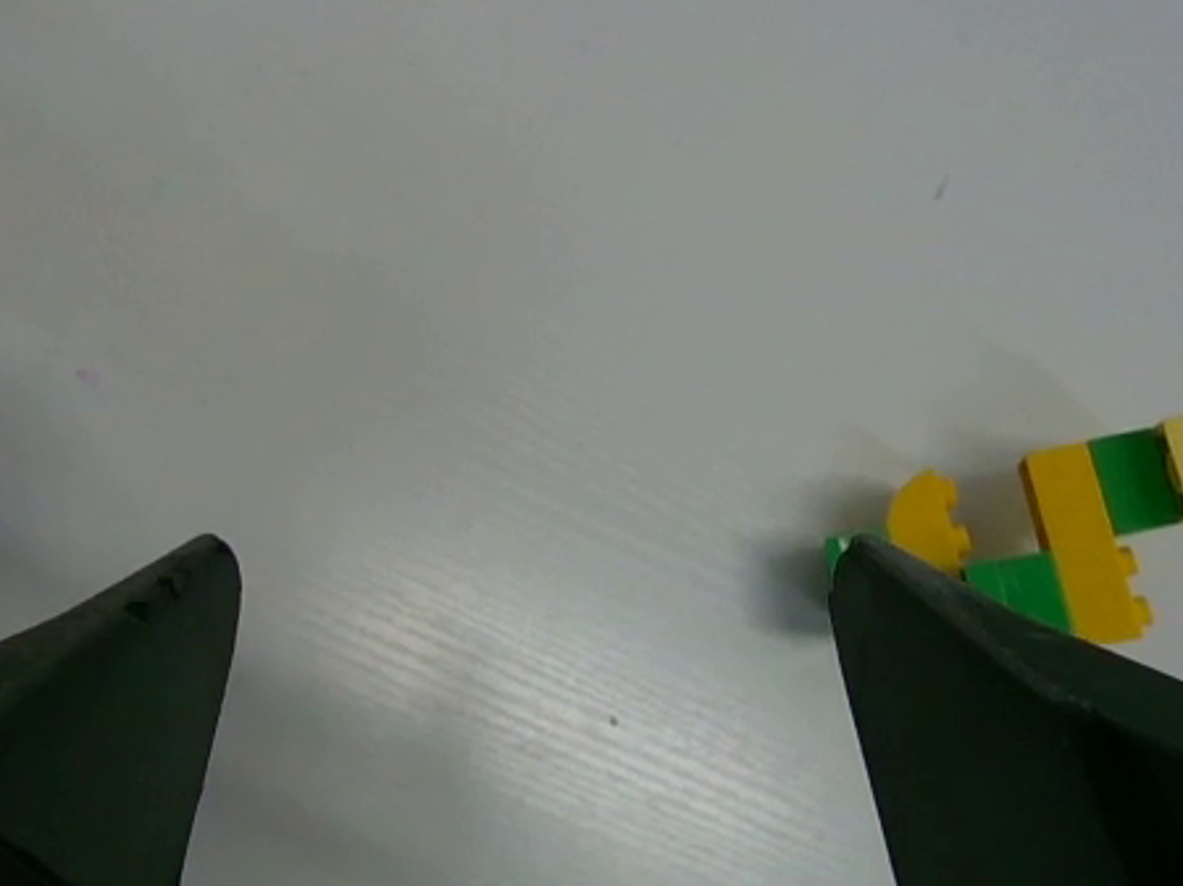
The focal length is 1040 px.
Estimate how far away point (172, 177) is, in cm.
34.8
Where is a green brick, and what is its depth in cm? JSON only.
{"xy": [1131, 464], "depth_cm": 32.3}
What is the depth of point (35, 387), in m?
0.320
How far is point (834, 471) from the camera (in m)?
0.369
